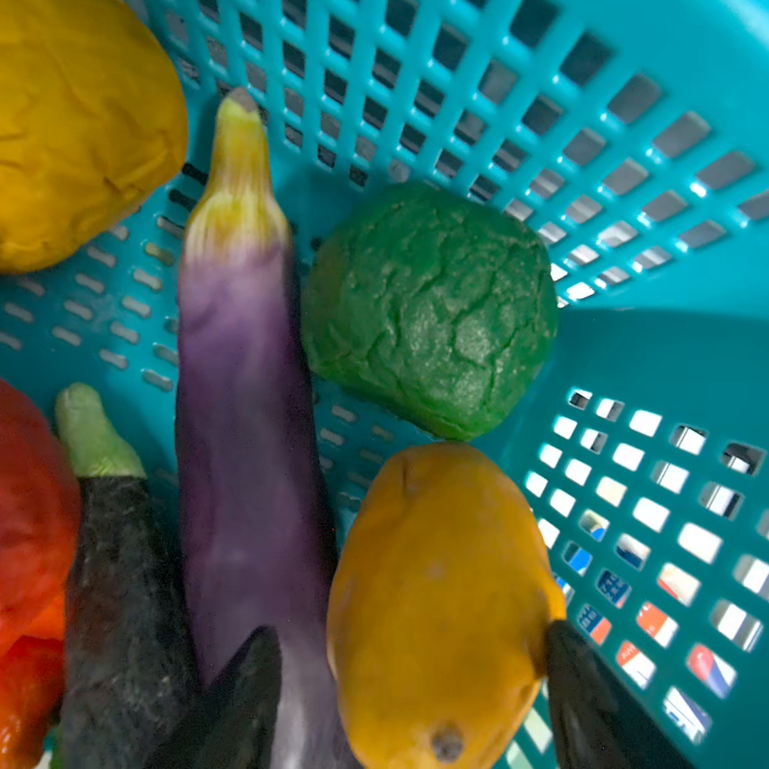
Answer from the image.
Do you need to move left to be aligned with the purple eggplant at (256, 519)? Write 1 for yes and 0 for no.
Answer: 1
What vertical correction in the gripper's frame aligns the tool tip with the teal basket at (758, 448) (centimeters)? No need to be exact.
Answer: 3 cm up
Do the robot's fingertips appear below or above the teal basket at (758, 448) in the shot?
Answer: below
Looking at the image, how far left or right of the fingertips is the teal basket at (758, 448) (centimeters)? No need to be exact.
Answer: 8 cm to the right
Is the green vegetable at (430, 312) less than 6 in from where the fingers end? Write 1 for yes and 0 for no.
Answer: 1
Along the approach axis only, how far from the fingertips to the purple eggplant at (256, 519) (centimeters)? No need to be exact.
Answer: 2 cm
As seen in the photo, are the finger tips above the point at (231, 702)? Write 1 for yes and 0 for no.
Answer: 1
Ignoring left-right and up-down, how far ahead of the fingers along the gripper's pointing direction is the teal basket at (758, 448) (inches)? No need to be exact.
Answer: 1 in
